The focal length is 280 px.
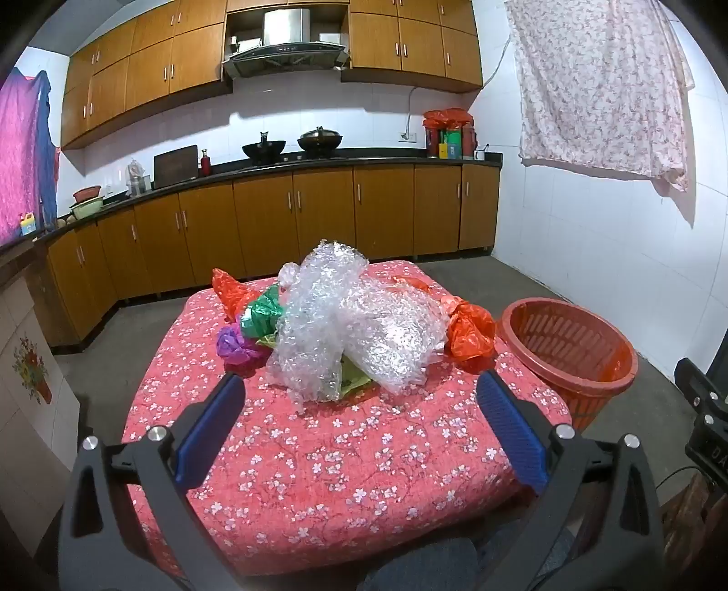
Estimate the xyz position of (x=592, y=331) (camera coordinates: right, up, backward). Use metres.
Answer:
(0.463, -0.068, -0.422)

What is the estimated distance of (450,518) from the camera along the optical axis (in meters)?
0.193

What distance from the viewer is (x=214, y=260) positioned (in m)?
1.614

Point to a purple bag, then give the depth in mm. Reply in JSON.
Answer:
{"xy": [231, 345], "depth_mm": 320}

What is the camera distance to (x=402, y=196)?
5.724 feet

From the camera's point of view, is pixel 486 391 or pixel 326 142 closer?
pixel 486 391

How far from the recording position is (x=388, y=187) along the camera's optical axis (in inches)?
66.77

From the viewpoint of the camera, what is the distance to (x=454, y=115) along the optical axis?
6.147 ft

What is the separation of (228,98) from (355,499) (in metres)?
2.444

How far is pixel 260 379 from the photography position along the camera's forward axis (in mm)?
327

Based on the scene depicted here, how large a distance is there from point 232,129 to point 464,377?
7.444 ft

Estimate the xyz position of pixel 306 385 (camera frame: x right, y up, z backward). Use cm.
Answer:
(-5.7, -8.9, -27.1)

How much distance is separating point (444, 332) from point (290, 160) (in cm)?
170.7

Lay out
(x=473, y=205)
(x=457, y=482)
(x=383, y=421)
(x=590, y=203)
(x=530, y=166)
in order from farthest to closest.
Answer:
(x=473, y=205) > (x=530, y=166) > (x=590, y=203) > (x=383, y=421) > (x=457, y=482)

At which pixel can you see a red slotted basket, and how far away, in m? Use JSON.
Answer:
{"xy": [568, 355], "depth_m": 0.472}

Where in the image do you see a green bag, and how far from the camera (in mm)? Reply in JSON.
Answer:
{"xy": [261, 313], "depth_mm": 326}

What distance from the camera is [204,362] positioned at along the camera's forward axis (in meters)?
0.357

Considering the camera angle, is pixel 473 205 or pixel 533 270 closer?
pixel 533 270

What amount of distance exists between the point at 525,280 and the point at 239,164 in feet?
7.496

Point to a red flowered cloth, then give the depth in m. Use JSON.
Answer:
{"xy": [318, 454], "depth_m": 0.233}

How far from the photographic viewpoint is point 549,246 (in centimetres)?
150.1
